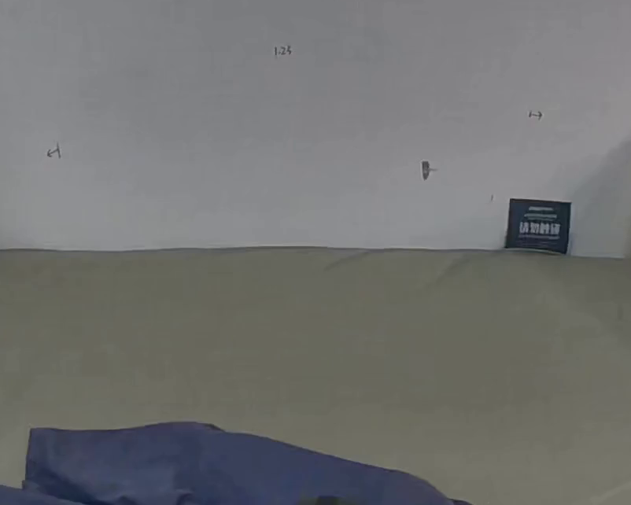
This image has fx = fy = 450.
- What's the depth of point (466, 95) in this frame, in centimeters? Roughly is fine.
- 99cm
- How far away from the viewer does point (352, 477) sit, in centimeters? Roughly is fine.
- 35cm
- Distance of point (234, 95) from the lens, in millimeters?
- 1031mm
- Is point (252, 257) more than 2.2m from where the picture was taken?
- no
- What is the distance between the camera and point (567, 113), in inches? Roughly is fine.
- 39in
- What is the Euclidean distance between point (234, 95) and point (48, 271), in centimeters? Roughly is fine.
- 61cm
